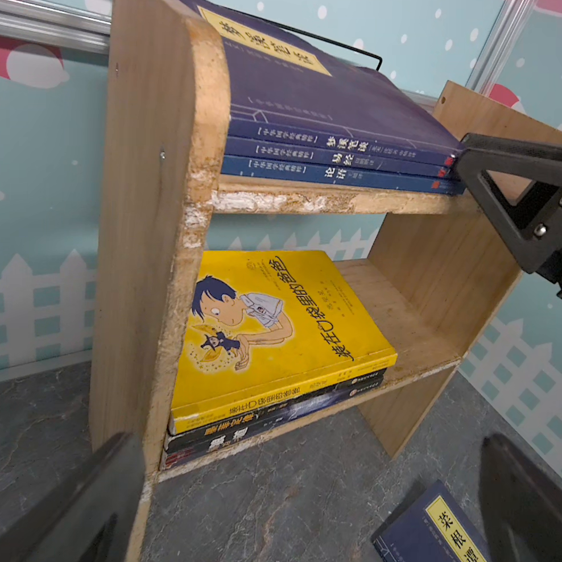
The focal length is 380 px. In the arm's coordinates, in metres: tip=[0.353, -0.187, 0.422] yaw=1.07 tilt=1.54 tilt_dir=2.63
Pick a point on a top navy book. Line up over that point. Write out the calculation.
Top navy book: pixel (310, 100)
Going straight down, the gripper lands: below the image
Error right in the image ≈ -0.011 m
Error up in the image ≈ 0.155 m
Image right, in the arm's axes = (cos(yaw), sin(yaw)) = (cos(1.07), sin(1.07)) = (0.480, 0.877)
Image up, in the arm's axes = (-sin(yaw), cos(yaw)) = (-0.877, 0.480)
Move = error right × image right + error up × image up = -0.011 × (0.480, 0.877) + 0.155 × (-0.877, 0.480) = (-0.141, 0.065) m
Goal = tip + move = (0.353, -0.187) + (-0.141, 0.065) = (0.212, -0.122) m
Length of the move = √((-0.141)² + 0.065²) = 0.155 m
Lined up before moving (within 0.02 m)? 0.155 ≥ 0.02, so no
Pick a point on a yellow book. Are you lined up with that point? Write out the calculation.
Yellow book: pixel (284, 334)
Going straight down, the gripper lands: below the image
Error right in the image ≈ 0.025 m
Error up in the image ≈ 0.195 m
Image right, in the arm's axes = (cos(yaw), sin(yaw)) = (cos(1.07), sin(1.07)) = (0.480, 0.877)
Image up, in the arm's axes = (-sin(yaw), cos(yaw)) = (-0.877, 0.480)
Move = error right × image right + error up × image up = 0.025 × (0.480, 0.877) + 0.195 × (-0.877, 0.480) = (-0.159, 0.116) m
Goal = tip + move = (0.353, -0.187) + (-0.159, 0.116) = (0.194, -0.071) m
Length of the move = √((-0.159)² + 0.116²) = 0.197 m
Lined up (within 0.02 m)? 0.197 ≥ 0.02, so no
